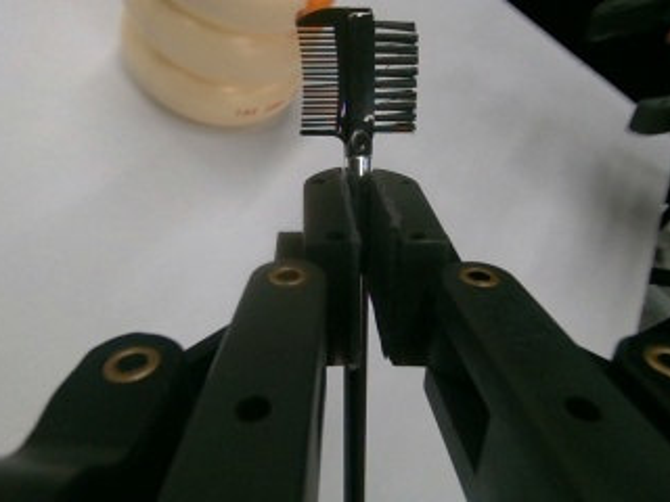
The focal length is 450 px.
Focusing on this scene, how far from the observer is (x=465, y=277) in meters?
0.077

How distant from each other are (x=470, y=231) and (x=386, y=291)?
22.6cm

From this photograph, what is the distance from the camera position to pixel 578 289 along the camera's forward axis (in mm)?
315

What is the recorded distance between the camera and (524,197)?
13.19 inches

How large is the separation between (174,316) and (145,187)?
69 mm

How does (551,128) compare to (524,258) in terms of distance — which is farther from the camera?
(551,128)

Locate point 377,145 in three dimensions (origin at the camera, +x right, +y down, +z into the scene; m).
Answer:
(0.028, -0.070, 0.300)

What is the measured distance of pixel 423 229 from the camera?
85 mm

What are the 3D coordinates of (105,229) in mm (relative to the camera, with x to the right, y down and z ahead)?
(-106, -10, 208)

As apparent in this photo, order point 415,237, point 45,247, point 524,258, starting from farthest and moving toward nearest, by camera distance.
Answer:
point 524,258 > point 45,247 > point 415,237

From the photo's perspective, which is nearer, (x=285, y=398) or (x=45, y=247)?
(x=285, y=398)

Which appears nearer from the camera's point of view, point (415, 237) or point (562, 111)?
point (415, 237)

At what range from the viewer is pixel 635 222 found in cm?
37.6

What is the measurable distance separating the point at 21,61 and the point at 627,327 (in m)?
0.404

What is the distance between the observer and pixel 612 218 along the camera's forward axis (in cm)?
36.5

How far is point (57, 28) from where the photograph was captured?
247mm

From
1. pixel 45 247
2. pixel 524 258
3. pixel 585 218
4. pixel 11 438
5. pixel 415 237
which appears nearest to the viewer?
pixel 415 237

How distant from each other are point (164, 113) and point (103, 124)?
0.032m

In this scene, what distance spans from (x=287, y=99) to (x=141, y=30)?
82 mm

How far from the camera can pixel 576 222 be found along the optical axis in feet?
1.135

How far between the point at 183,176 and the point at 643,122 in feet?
0.838

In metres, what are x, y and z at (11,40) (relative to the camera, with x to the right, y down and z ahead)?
(-0.169, -0.110, 0.233)

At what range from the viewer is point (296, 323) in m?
0.065
